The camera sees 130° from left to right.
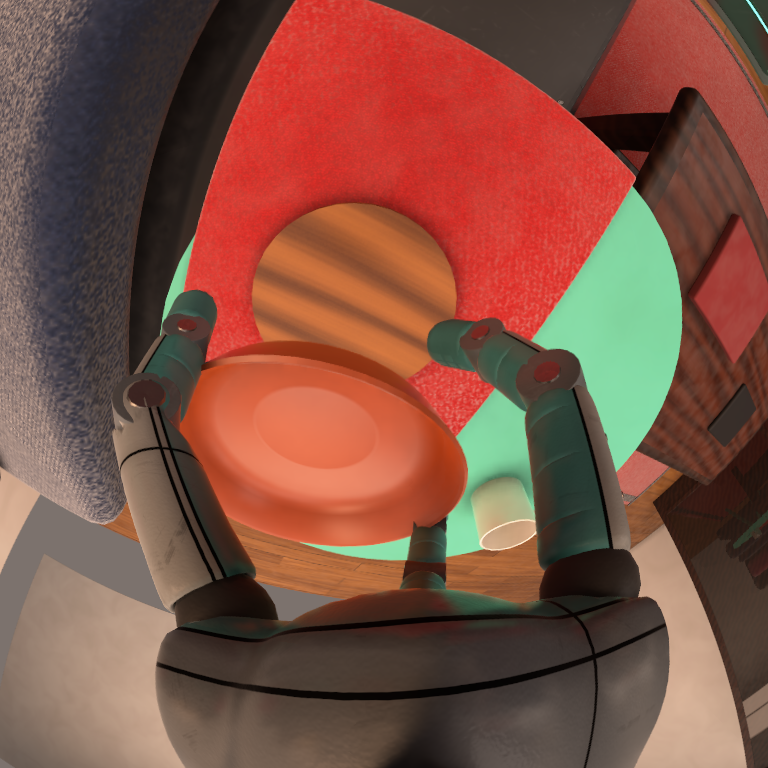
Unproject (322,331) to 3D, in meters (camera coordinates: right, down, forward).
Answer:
(-0.058, -0.050, 0.312)

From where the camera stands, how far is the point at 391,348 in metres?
0.327

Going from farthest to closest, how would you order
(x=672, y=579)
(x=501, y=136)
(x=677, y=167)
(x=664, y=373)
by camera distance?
(x=672, y=579) > (x=664, y=373) > (x=677, y=167) > (x=501, y=136)

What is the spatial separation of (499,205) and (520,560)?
2.114m

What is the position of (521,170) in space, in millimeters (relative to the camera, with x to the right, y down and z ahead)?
(121, -188, 238)

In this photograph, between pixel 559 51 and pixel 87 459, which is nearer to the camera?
pixel 559 51

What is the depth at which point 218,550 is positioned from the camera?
1.89 inches

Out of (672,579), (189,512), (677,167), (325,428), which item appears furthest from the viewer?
(672,579)

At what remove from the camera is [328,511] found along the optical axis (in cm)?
17.8

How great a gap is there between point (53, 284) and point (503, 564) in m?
2.271

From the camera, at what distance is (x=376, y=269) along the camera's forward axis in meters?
0.279

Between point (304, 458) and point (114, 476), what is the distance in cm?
60.9

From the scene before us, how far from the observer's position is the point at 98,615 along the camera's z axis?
224.2 centimetres

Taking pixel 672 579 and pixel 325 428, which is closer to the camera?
pixel 325 428

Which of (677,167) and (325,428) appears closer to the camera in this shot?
(325,428)

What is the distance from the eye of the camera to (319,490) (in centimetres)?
17.6

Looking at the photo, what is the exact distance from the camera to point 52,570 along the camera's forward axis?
2.220 metres

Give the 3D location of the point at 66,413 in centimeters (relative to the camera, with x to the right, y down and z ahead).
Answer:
(-45.9, 4.3, 33.3)

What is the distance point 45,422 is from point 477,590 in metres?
2.552

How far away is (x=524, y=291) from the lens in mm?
308

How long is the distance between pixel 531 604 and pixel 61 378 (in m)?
0.523

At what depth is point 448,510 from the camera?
0.138 metres

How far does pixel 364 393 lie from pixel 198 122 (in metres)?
0.558
